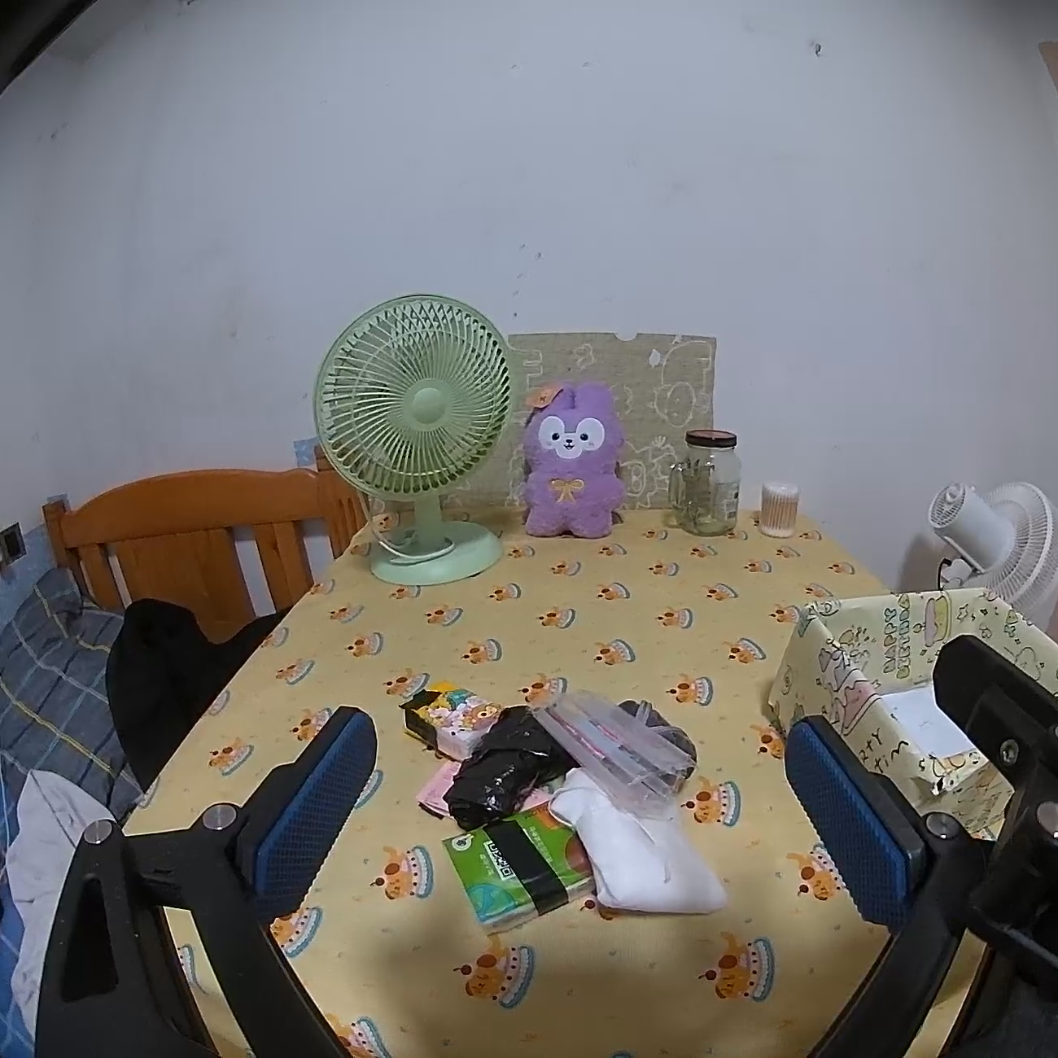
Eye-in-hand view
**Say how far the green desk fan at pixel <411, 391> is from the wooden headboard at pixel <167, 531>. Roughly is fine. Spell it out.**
Seventy-four centimetres

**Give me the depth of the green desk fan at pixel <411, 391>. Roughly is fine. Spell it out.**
Forty-four centimetres

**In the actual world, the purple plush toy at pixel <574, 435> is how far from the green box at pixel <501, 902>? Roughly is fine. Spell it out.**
Fifty-nine centimetres

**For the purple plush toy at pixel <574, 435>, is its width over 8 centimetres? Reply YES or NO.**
YES

